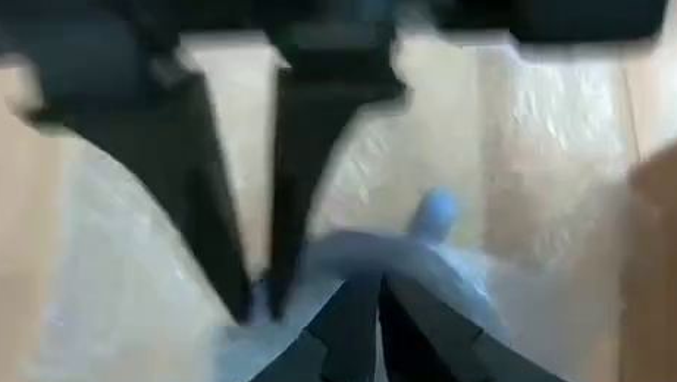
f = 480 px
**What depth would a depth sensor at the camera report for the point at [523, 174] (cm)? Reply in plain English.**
About 22.6 cm from the camera.

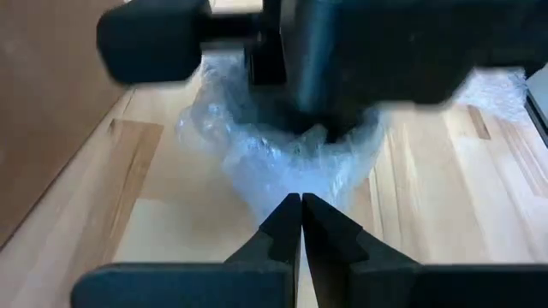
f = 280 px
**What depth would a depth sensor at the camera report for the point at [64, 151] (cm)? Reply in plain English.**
About 20.8 cm from the camera.

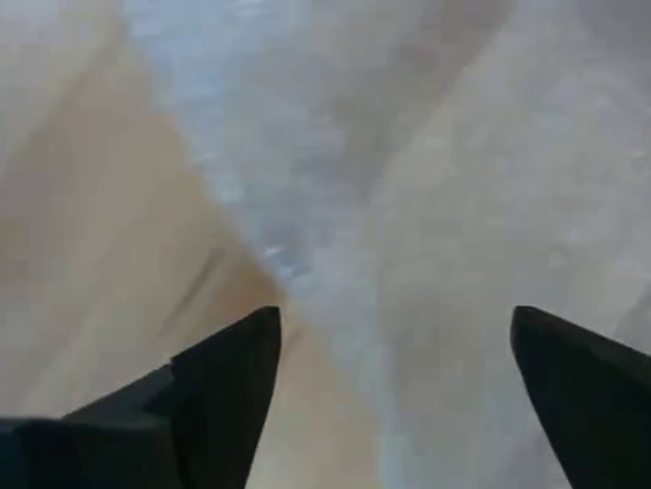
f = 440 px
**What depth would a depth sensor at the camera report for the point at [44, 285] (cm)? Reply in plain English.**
About 14.4 cm from the camera.

